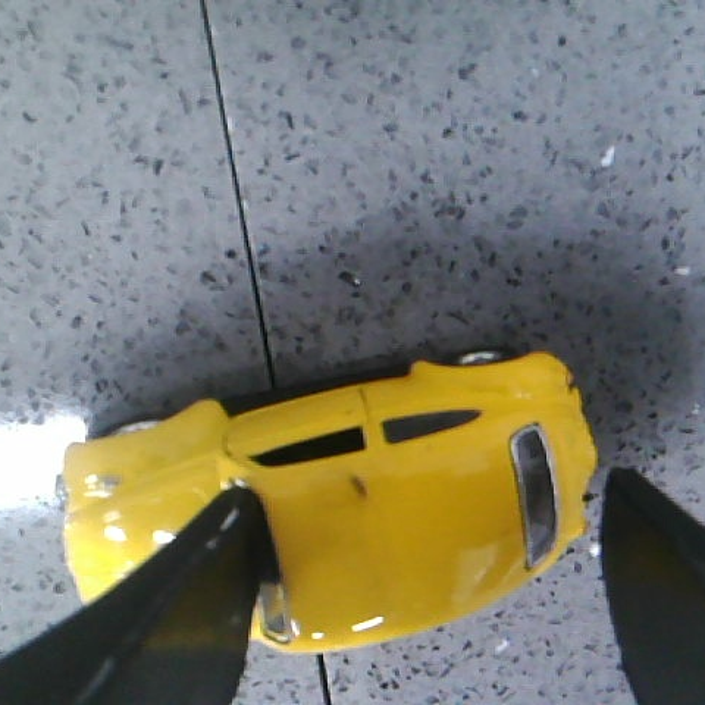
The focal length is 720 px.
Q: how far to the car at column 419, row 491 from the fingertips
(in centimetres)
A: I'd put it at 0.9 centimeters.
